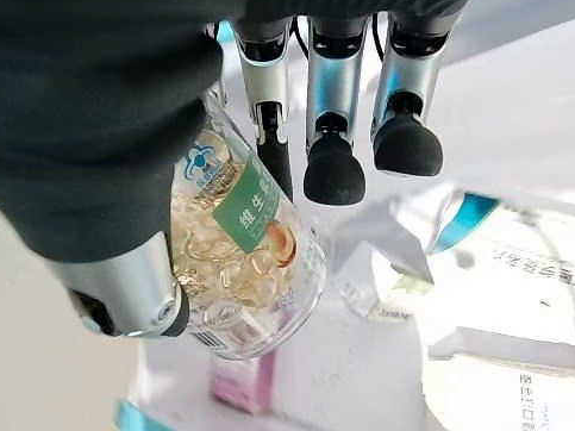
shallower of the spot at pixel <416, 260> and the spot at pixel <8, 107>:
The spot at pixel <8, 107>
nearer of the spot at pixel <419, 288> and the spot at pixel <230, 232>:
The spot at pixel <230, 232>
measured depth of the spot at pixel <75, 188>:
50 millimetres
viewer distance to the spot at pixel <286, 406>:
321 millimetres
the spot at pixel <37, 35> distance from viewpoint:
40 millimetres
range the spot at pixel <8, 107> to the spot at pixel <419, 288>:
261 millimetres
true distance the spot at pixel <416, 260> to the spot at pixel <75, 188>:
260 millimetres
